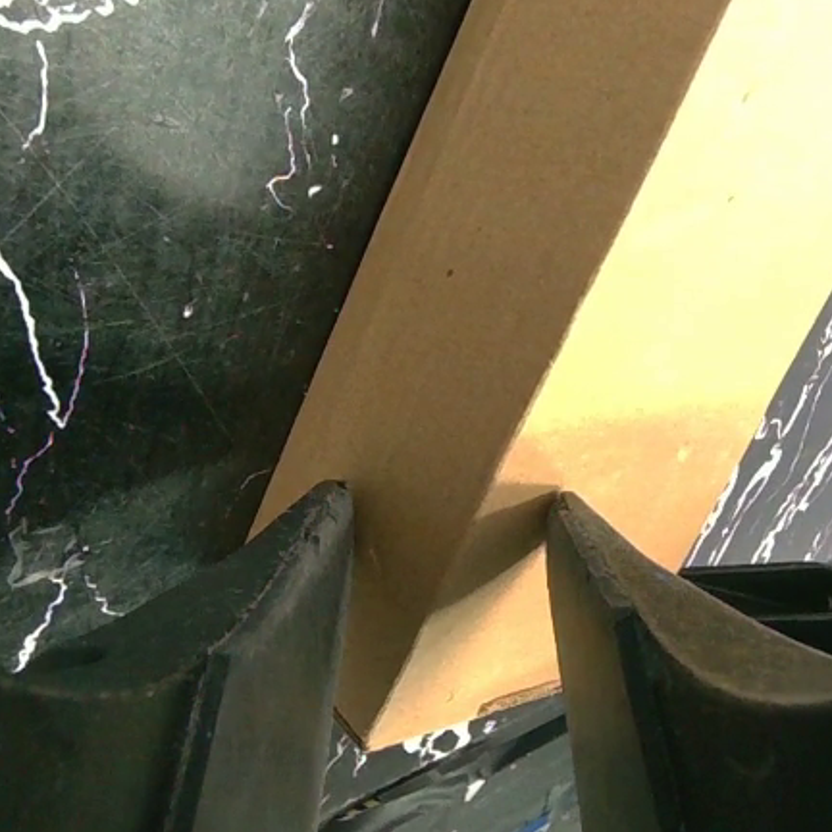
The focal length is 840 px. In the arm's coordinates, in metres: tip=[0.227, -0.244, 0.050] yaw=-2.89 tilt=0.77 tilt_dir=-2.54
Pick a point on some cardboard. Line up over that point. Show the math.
Cardboard: pixel (692, 87)
Going straight down, the gripper lands at: (445, 507)
Error right in the picture ~ 0.028 m
Error up in the picture ~ 0.071 m
Picture right, in the arm's axes = (cos(yaw), sin(yaw)) = (cos(-2.89), sin(-2.89)) = (-0.969, -0.249)
Picture up, in the arm's axes = (-sin(yaw), cos(yaw)) = (0.249, -0.969)
Move = error right * picture right + error up * picture up = 0.028 * (-0.969, -0.249) + 0.071 * (0.249, -0.969) = (-0.009, -0.076) m
Target = tip + move = (0.227, -0.244) + (-0.009, -0.076) = (0.218, -0.320) m
Length of the move = sqrt((-0.009)**2 + (-0.076)**2) = 0.077 m
Lined up before the move (within 0.02 m)? 0.077 >= 0.02, so no
